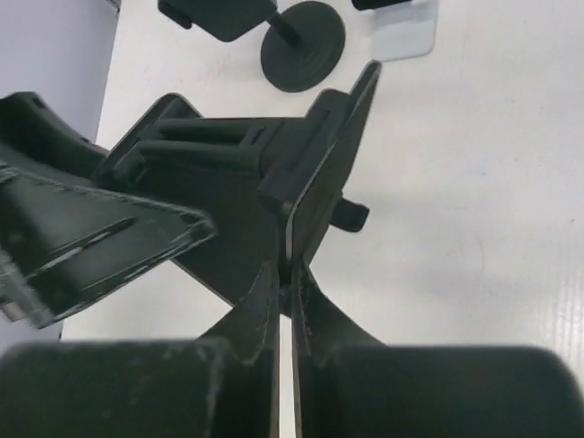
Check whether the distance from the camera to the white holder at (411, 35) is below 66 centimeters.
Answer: Yes.
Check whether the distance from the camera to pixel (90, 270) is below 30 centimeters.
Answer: Yes.
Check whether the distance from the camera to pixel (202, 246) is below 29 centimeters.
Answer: Yes.
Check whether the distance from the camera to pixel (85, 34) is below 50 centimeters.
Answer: No.
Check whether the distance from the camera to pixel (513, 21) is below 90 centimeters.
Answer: Yes.
